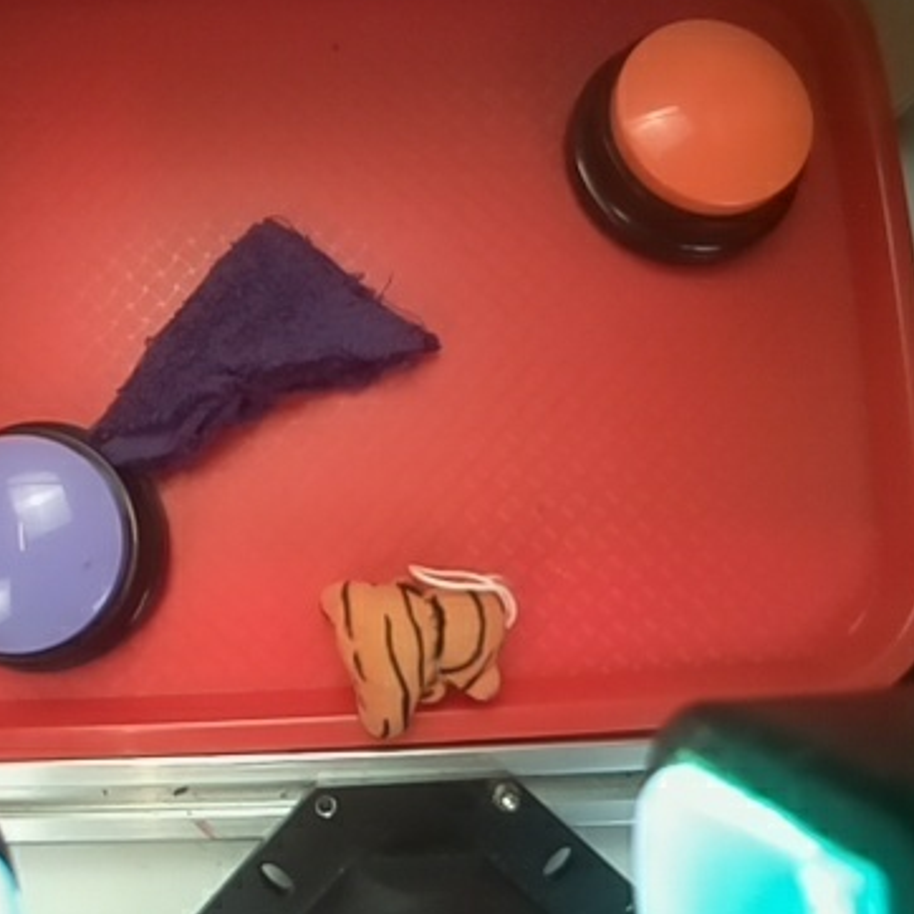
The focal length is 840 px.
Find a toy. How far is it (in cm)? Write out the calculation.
Pixel: (417, 640)
Endpoints: (347, 667), (517, 611)
Apparent size = √((517 − 347)² + (667 − 611)²) = 179 px
Real size ≈ 5.9 cm
Distance from the camera = focal length × real size / apparent size = 840 × 5.9 / 179 = 27.7 cm
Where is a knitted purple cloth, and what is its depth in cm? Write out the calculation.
Pixel: (241, 362)
Endpoints: (210, 269), (272, 407)
Apparent size = √((272 − 210)² + (407 − 269)²) = 151 px
Real size ≈ 5.1 cm
Distance from the camera = focal length × real size / apparent size = 840 × 5.1 / 151 = 28.4 cm
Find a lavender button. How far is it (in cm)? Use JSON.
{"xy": [26, 546], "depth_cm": 26.2}
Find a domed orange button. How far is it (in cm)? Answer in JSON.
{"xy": [708, 127], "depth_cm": 27.7}
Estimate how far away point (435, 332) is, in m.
0.30
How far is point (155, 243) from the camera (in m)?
0.30
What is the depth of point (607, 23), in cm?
31.5
